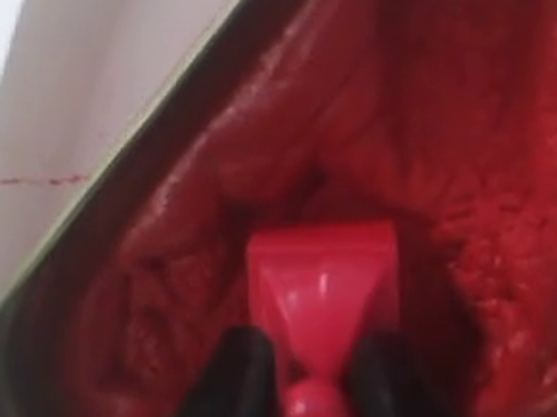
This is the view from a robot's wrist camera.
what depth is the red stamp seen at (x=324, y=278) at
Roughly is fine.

0.11 meters

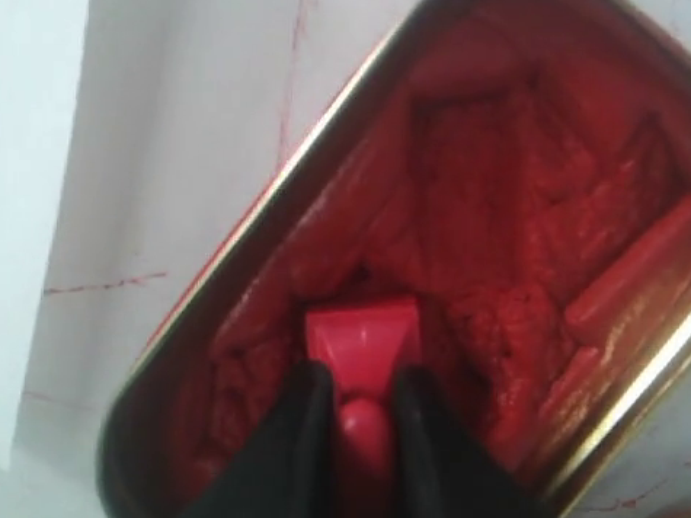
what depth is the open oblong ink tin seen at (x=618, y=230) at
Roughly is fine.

0.14 meters

